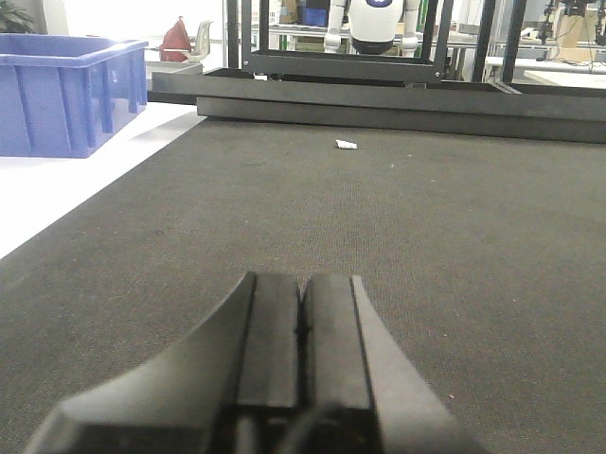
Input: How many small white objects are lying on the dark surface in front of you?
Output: There is one small white object on it.
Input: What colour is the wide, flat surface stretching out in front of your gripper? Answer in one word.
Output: Grey
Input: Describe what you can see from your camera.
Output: A broad dark grey surface fills most of the view, with my gripper's blurry fingers at the bottom and a small white object near the far edge. A blue plastic bin stands on a white surface to the left. Behind a dark raised frame at the back, there is part of a white and black machine, along with other partly visible items.
Input: Checking: how far is the blue bin at pixel x=66, y=90 from my camera right now?
Output: Approximately 743 mm.
Input: So how far away from us is the point at x=211, y=415 in this picture?
Output: Around 62 mm.
